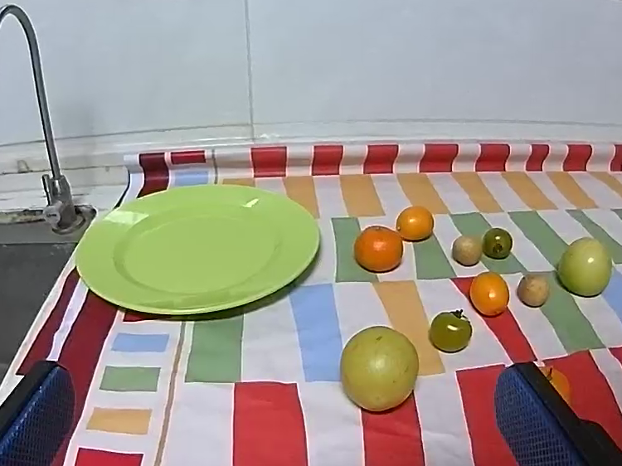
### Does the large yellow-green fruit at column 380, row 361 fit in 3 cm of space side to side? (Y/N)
N

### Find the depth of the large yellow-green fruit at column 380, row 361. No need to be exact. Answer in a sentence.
The camera is separated from the large yellow-green fruit at column 380, row 361 by 28 cm.

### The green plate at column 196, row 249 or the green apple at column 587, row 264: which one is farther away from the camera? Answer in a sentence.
Depth comparison of the green plate at column 196, row 249 and the green apple at column 587, row 264: the farther is the green plate.

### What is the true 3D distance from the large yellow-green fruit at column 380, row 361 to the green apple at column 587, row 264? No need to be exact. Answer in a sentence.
From the large yellow-green fruit at column 380, row 361 to the green apple at column 587, row 264 it is 22 cm.

